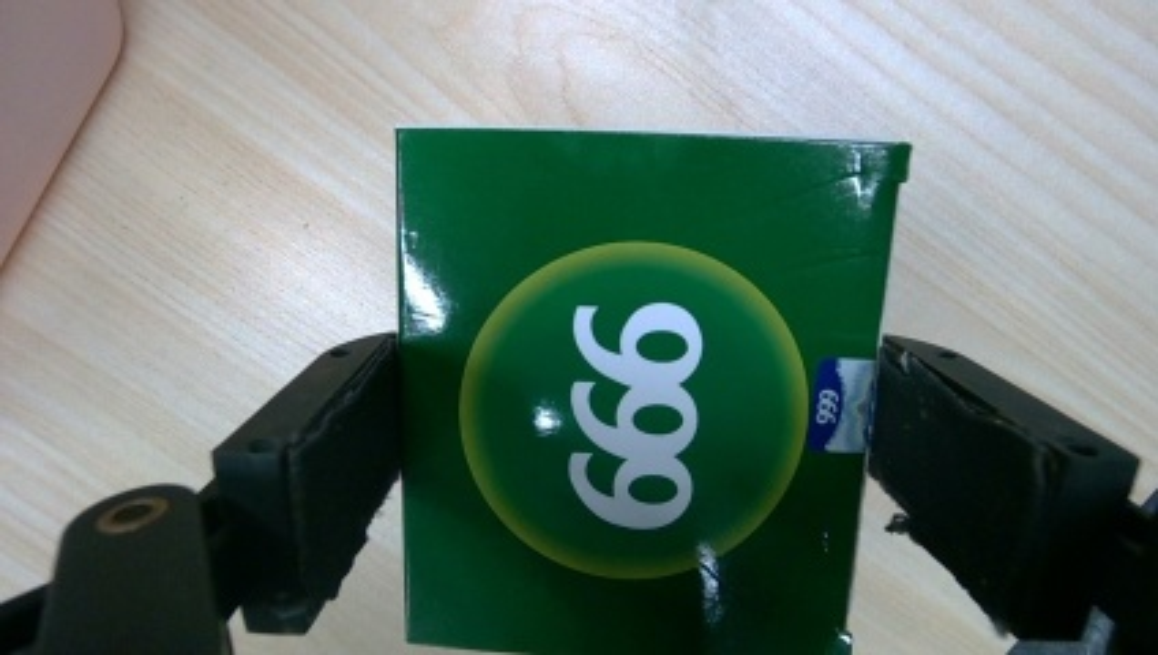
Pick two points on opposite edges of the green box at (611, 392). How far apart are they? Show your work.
Actual size ≈ 6.9 cm
Edge pixels: (405, 388), (869, 399)
Apparent size = sqrt((869 - 405)^2 + (399 - 388)^2) = 464 px
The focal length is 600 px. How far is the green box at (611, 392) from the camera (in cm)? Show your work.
Distance from the camera = focal length * actual size / apparent size = 600 * 6.9 / 464 = 8.9 cm
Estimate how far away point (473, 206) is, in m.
0.084
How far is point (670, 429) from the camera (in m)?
0.087
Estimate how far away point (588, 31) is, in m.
0.155
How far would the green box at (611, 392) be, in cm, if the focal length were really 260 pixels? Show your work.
Distance from the camera = focal length * actual size / apparent size = 260 * 6.9 / 464 = 3.9 cm
